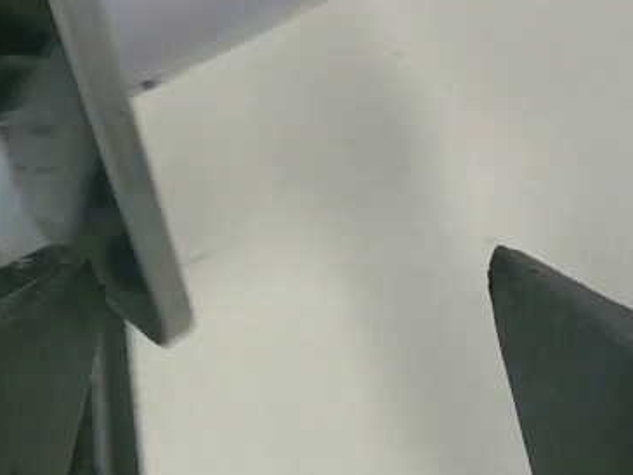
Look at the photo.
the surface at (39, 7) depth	0.098 m
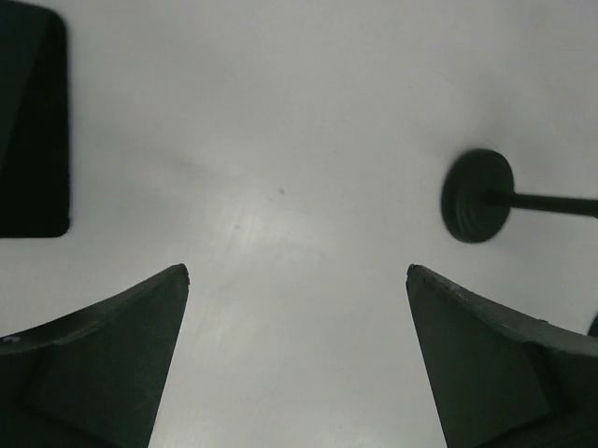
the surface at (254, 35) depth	0.294 m
